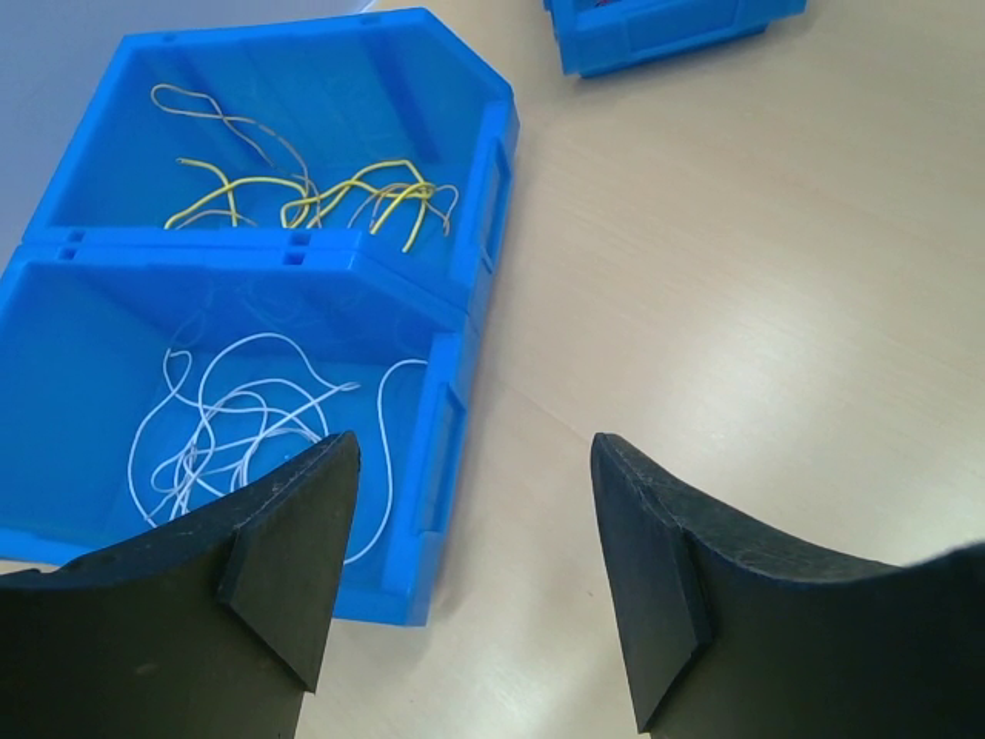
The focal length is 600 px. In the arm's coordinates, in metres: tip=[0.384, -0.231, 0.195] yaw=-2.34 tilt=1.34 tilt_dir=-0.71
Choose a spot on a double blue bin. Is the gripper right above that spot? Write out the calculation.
Double blue bin: at (103, 288)
Going straight down, the gripper lands at: (569, 555)
Offset right in the image ≈ -0.238 m
Offset up in the image ≈ 0.136 m
Image right, in the arm's axes = (cos(yaw), sin(yaw)) = (cos(-2.34), sin(-2.34)) = (-0.696, -0.718)
Image up, in the arm's axes = (-sin(yaw), cos(yaw)) = (0.718, -0.696)
Move = offset right · image right + offset up · image up = -0.238 · (-0.696, -0.718) + 0.136 · (0.718, -0.696) = (0.263, 0.076) m
Target = tip + move = (0.384, -0.231) + (0.263, 0.076) = (0.647, -0.155) m
Length of the move = √(0.263² + 0.076²) = 0.274 m
Lined up (within 0.02 m)? 0.274 ≥ 0.02, so no
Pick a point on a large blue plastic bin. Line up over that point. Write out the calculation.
Large blue plastic bin: at (604, 37)
Going straight down, the gripper lands at: (569, 555)
Offset right in the image ≈ 0.046 m
Offset up in the image ≈ 0.299 m
Image right, in the arm's axes = (cos(yaw), sin(yaw)) = (cos(-2.34), sin(-2.34)) = (-0.696, -0.718)
Image up, in the arm's axes = (-sin(yaw), cos(yaw)) = (0.718, -0.696)
Move = offset right · image right + offset up · image up = 0.046 · (-0.696, -0.718) + 0.299 · (0.718, -0.696) = (0.183, -0.241) m
Target = tip + move = (0.384, -0.231) + (0.183, -0.241) = (0.567, -0.472) m
Length of the move = √(0.183² + (-0.241)²) = 0.303 m
Lined up before the move (within 0.02 m)? 0.303 ≥ 0.02, so no
